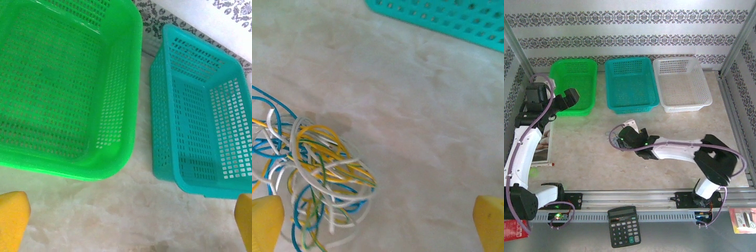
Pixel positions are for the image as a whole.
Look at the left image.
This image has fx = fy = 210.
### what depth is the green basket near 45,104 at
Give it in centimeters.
Somewhere near 35.3 cm.

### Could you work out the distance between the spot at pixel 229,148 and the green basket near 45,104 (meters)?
The distance is about 0.423 m.

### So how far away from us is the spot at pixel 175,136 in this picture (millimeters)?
Approximately 330 mm.

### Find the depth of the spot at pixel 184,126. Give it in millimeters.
500 mm from the camera.

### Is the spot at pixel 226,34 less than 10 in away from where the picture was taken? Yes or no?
No.

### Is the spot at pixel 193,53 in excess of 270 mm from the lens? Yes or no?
Yes.

